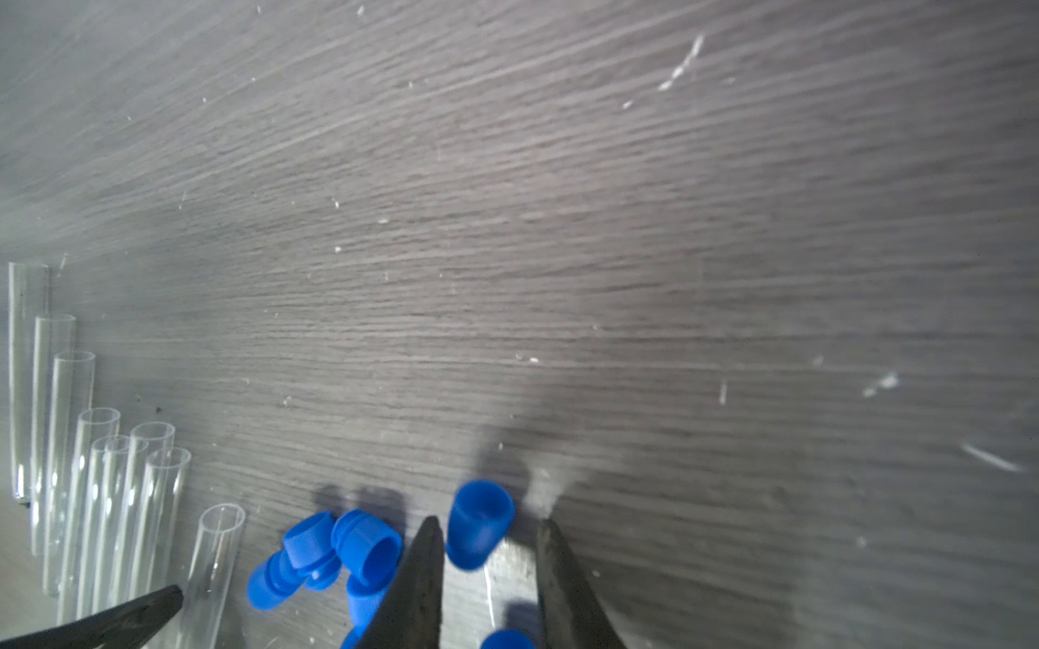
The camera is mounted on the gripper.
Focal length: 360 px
Query: Jaw opening for the blue stopper at pixel (x=485, y=508)? Tell me briefly.
Result: To fit around the blue stopper at pixel (x=485, y=508), the fingers should spread 0.014 metres.
